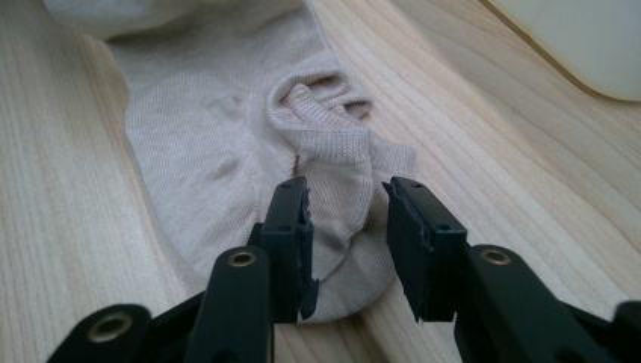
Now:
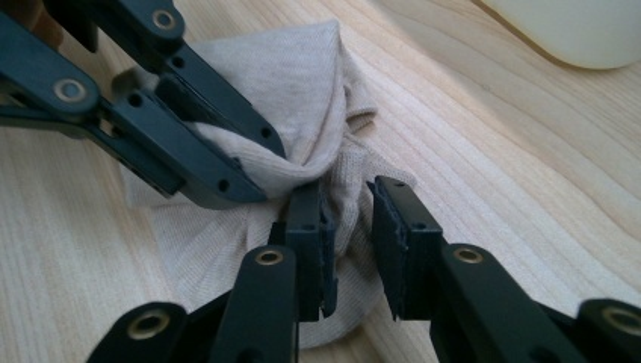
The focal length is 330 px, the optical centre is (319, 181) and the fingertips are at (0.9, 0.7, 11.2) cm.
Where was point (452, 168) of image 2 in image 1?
[482, 190]
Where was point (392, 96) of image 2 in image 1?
[423, 112]
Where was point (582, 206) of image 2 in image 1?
[610, 237]
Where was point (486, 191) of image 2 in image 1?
[514, 215]
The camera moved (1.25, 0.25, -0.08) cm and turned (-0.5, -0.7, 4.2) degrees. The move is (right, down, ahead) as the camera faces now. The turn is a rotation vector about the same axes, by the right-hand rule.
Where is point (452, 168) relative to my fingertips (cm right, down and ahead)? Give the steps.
In image 1: (482, 190)
Lens distortion: small
With the camera's turn undone = (482, 190) rotated by (0.5, 0.7, -4.2) degrees = (487, 175)
Disparity in x = 487 - 452 = 35 px
Pixels from centre = 487 - 319 = 168 px
Depth = (focal length × move right - pixels from centre × move ahead) / disparity = (330 × 1.25 - 168 × (-0.08)) / 35 = (412.5 - (-13.44)) / 35 = 425.94 / 35 = 12.2 cm
Right of the camera = (x - centre x) × depth / focal length = (452 - 319) × 12.2 / 330 = 4.9 cm
Down from the camera = (y - centre y) × depth / focal length = (168 - 181) × 12.2 / 330 = -0.5 cm
From the fingertips = (right, down, depth) - fingertips = (4.9, -0.5, 12.2) - (0.9, 0.7, 11.2) = (4.0, -1.2, 1.0) cm
Between the fingers? maybe
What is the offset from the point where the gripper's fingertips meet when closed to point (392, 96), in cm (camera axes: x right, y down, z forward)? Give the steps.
In image 1: (423, 112)
Lens distortion: small
With the camera's turn undone = (423, 112) rotated by (0.5, 0.7, -4.2) degrees = (422, 101)
Disparity in x = 422 - 392 = 30 px
Pixels from centre = 422 - 319 = 103 px
Depth = (focal length × move right - pixels from centre × move ahead) / disparity = (330 × 1.25 - 103 × (-0.08)) / 30 = (412.5 - (-8.24)) / 30 = 420.74 / 30 = 14.0 cm
Right of the camera = (x - centre x) × depth / focal length = (392 - 319) × 14.0 / 330 = 3.1 cm
Down from the camera = (y - centre y) × depth / focal length = (96 - 181) × 14.0 / 330 = -3.6 cm
From the fingertips = (right, down, depth) - fingertips = (3.1, -3.6, 14.0) - (0.9, 0.7, 11.2) = (2.2, -4.3, 2.8) cm
Between the fingers? no
